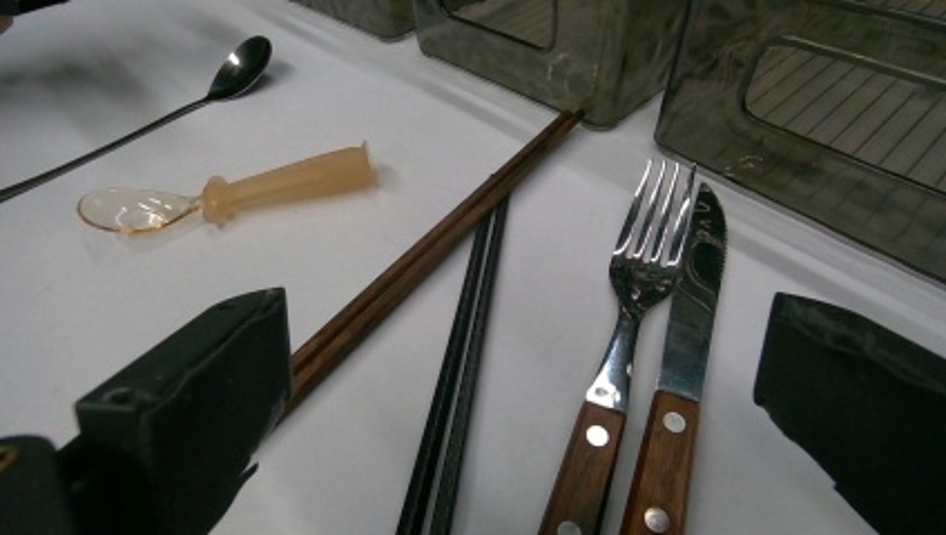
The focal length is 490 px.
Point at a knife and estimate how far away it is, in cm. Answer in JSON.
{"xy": [654, 511], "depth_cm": 12.0}
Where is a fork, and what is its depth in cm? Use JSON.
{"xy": [648, 250], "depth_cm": 18.5}
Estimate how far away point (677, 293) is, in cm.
16.9
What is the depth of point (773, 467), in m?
0.13
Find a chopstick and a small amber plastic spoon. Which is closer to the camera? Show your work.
Chopstick: at (326, 348), depth ≈ 16.7 cm
Small amber plastic spoon: at (126, 210), depth ≈ 23.5 cm
Compare the depths: 16.7 < 23.5
Answer: chopstick
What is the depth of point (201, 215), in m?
0.23
